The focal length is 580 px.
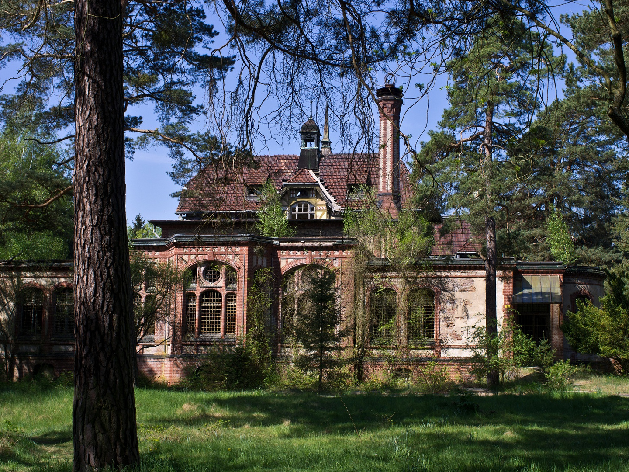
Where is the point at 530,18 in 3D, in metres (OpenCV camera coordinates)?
(1.80, -1.82, 4.84)

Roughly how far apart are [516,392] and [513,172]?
8194 mm

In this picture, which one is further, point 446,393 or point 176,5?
point 446,393

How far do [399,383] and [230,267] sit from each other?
7202 mm

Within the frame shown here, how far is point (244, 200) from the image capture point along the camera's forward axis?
22.7 feet

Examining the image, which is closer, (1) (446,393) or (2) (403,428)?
(2) (403,428)

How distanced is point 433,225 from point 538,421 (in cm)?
1357

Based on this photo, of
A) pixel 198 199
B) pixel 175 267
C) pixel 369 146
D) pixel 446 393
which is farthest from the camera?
pixel 175 267

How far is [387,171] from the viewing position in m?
25.2

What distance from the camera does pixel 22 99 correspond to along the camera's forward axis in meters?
8.54

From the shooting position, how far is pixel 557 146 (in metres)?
27.6

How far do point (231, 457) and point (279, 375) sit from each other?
11380 mm

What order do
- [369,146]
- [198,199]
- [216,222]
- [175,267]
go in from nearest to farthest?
[369,146] → [216,222] → [198,199] → [175,267]

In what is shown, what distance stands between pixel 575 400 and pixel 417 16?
955 centimetres

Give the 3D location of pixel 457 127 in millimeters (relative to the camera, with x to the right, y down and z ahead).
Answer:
(4725, -3584, 19154)

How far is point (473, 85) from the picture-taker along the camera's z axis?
18.3 feet

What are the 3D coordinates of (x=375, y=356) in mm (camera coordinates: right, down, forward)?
(2098, 4152, 20007)

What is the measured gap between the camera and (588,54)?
724 centimetres

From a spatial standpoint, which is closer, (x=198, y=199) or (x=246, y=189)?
(x=246, y=189)

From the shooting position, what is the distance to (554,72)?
5391 millimetres

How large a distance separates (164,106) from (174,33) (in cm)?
809

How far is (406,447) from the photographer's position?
6340 mm

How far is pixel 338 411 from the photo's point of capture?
1145 centimetres
